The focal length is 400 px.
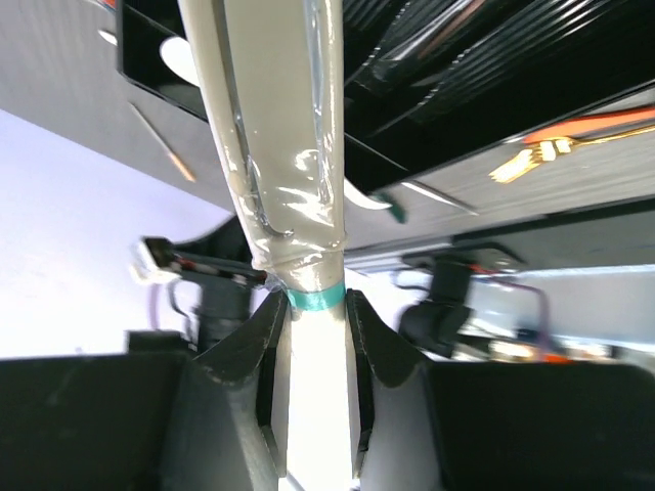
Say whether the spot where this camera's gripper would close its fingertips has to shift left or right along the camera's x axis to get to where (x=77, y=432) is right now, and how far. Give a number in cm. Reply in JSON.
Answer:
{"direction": "left", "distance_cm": 1.7}

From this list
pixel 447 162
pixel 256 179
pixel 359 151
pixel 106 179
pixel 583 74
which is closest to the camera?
pixel 256 179

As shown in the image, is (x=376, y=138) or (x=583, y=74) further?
(x=376, y=138)

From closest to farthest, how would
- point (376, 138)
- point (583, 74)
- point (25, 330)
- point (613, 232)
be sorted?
point (583, 74) < point (376, 138) < point (613, 232) < point (25, 330)

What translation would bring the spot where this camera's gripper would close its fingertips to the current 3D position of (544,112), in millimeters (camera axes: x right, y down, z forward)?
(118, -89, 62)

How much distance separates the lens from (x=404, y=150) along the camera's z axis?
0.972 ft

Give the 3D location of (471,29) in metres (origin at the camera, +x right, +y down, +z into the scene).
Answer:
(0.076, -0.116, 0.213)

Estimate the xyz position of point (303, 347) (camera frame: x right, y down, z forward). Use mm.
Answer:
(-9, 36, 139)

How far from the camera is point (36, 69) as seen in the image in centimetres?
42.7

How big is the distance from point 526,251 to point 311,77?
18.46 inches

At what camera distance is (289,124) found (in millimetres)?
91

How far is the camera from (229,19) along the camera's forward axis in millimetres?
76

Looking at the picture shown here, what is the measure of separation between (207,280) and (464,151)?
0.850 feet

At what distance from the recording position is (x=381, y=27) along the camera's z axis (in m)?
0.231

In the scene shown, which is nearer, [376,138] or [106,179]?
[376,138]

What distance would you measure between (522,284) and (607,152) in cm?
35.6

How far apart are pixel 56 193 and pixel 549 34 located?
68.7 cm

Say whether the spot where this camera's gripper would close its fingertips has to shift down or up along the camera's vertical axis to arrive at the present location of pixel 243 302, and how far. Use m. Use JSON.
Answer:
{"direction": "down", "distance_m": 0.038}

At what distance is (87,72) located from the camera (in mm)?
400

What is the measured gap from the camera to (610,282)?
0.492m

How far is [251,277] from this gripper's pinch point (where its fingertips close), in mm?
235

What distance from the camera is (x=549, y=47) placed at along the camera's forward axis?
0.208 m

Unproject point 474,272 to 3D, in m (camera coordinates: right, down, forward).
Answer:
(0.207, 0.039, 0.571)

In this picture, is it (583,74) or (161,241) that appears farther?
(161,241)

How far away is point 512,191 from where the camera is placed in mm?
371

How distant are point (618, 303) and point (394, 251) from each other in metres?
0.321
